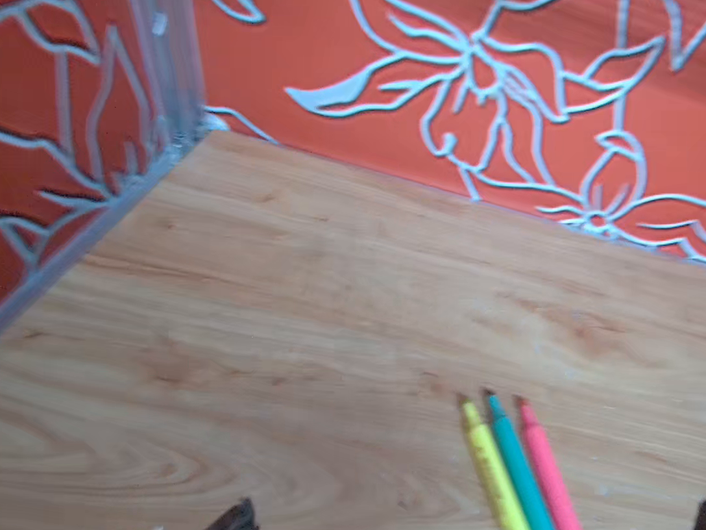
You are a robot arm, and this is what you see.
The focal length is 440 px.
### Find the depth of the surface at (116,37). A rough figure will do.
48 centimeters.

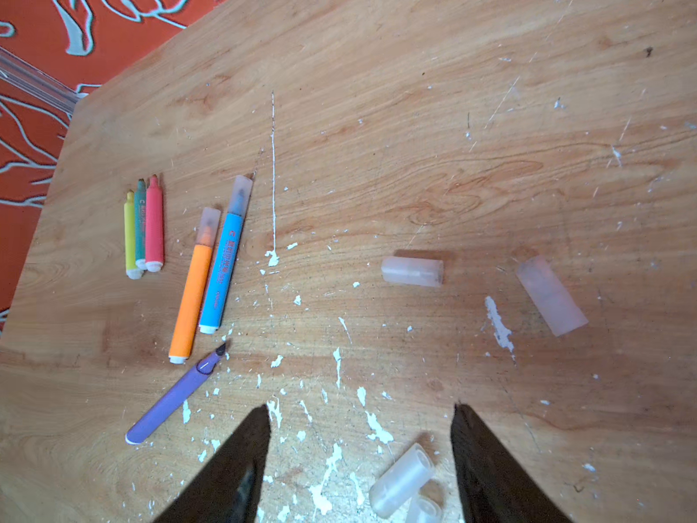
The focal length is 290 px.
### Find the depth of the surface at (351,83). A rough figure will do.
25 centimeters.

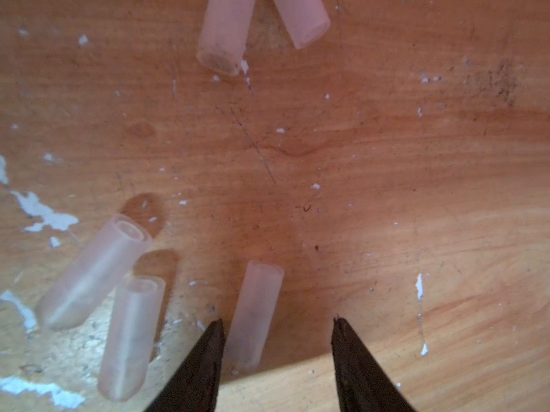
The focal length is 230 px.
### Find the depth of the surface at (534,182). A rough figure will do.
13 centimeters.

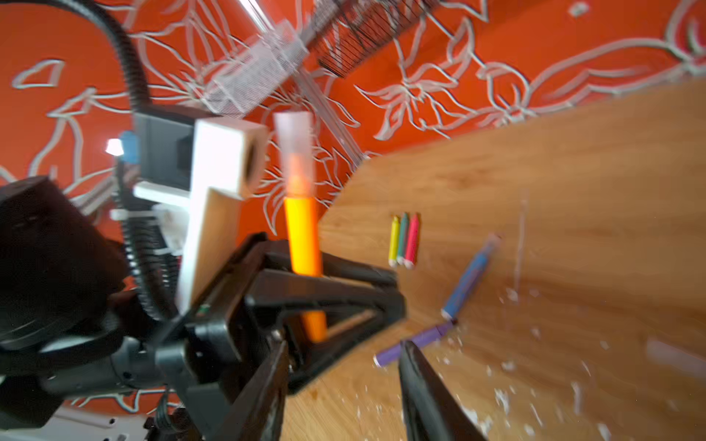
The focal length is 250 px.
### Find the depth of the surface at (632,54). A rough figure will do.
38 centimeters.

